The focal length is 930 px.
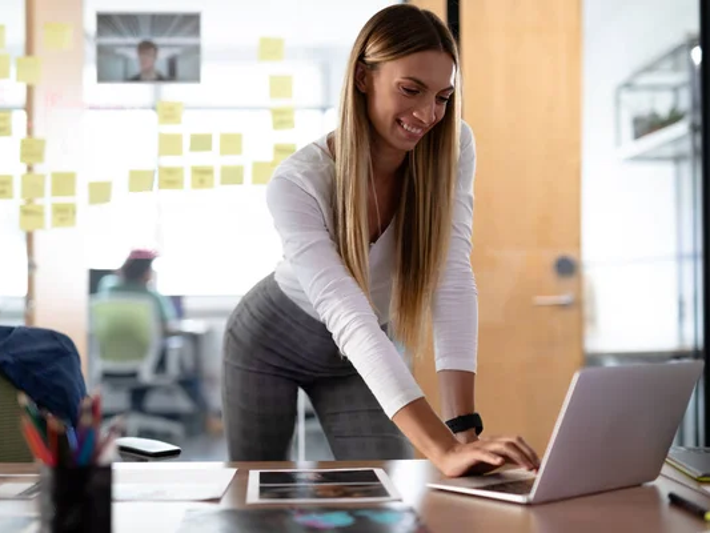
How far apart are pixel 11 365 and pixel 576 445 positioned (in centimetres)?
103

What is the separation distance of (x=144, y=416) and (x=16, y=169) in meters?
1.11

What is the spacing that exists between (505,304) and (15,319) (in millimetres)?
1735

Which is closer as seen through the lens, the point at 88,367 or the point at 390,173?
the point at 390,173

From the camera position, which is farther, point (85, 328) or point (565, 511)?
point (85, 328)

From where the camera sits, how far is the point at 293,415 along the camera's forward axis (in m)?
1.85

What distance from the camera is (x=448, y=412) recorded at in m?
1.55

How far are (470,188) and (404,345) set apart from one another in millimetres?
334

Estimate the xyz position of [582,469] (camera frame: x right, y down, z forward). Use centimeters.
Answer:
(27, 24, 109)

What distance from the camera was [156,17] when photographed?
3.34 m

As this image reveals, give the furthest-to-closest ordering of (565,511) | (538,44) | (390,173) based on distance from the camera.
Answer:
(538,44)
(390,173)
(565,511)

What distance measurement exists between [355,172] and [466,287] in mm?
301

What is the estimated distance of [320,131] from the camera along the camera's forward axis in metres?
3.35

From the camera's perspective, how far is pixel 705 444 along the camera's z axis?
10.7 feet

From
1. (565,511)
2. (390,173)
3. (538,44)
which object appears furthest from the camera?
(538,44)

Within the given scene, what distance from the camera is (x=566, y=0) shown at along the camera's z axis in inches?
130

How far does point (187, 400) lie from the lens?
3663 millimetres

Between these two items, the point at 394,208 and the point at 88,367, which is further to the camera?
the point at 88,367

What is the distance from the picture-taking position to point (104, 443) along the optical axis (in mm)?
779

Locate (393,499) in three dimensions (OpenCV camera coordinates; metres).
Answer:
(0.05, 0.27, 1.09)

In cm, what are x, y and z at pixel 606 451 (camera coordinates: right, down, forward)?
(30, 22, 111)

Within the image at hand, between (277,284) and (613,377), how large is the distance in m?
0.93

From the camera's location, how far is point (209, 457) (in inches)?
158
